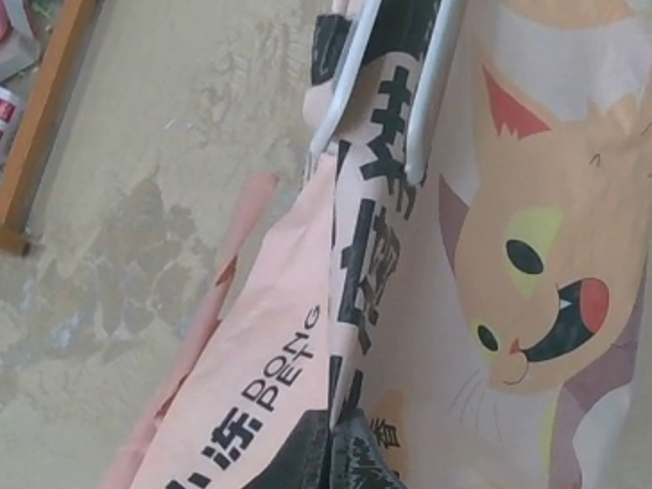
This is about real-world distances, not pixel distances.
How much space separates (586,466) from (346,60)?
0.139 m

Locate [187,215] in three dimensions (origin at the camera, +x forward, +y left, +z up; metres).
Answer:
(0.359, 0.069, 0.014)

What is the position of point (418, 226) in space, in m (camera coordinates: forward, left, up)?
(0.173, -0.023, 0.004)

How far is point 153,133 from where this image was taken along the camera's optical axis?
0.382 metres

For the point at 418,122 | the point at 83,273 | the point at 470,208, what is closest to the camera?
the point at 418,122

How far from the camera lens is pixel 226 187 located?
35.5cm

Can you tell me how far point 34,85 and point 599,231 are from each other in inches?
13.34

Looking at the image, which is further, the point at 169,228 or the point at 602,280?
the point at 169,228

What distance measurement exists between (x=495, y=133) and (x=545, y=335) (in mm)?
59

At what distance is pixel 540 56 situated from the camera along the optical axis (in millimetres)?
191

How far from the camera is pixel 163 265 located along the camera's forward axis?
35.5cm

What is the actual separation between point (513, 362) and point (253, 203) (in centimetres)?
18.0

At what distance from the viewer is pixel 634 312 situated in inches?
8.26

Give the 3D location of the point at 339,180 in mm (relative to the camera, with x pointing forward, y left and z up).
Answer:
(150, -3, 13)

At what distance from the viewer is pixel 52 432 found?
0.350 meters

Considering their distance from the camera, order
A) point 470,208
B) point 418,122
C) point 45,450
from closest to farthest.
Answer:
1. point 418,122
2. point 470,208
3. point 45,450

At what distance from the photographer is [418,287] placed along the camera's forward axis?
6.82 inches

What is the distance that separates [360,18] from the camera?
0.497ft

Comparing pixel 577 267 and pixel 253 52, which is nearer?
pixel 577 267

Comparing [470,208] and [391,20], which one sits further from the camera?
[470,208]

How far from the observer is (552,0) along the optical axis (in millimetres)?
191

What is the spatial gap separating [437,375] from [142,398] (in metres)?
0.205

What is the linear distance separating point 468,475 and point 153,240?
0.235m
